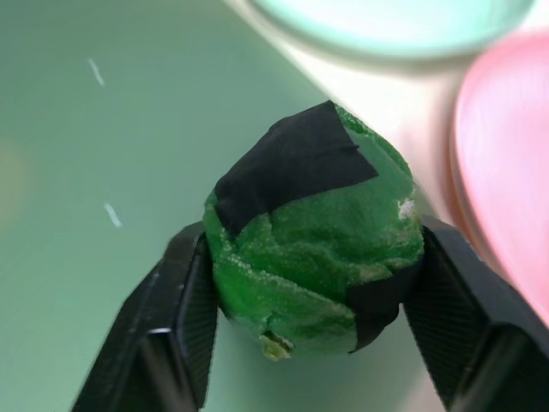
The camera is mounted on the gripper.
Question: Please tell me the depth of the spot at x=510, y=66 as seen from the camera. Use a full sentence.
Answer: Looking through the camera, the spot at x=510, y=66 is about 0.191 m away.

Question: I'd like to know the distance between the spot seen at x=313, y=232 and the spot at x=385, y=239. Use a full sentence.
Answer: From the spot seen at x=313, y=232 to the spot at x=385, y=239 it is 0.014 m.

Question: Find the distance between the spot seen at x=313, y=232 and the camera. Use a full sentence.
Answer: The distance from the camera to the spot seen at x=313, y=232 is 0.066 m.

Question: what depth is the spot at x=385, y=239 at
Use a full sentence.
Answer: The z-distance from the camera to the spot at x=385, y=239 is 0.066 m.

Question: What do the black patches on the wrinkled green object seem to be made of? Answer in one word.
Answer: Tape

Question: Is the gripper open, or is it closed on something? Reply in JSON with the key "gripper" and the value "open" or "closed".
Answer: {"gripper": "closed"}

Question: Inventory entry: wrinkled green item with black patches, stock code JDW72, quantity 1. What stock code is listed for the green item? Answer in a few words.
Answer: Stock code JDW72

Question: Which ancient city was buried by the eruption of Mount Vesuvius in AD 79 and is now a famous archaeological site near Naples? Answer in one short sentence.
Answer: The city was Pompeii.

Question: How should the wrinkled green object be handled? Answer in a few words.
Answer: Gently, without squeezing too hard

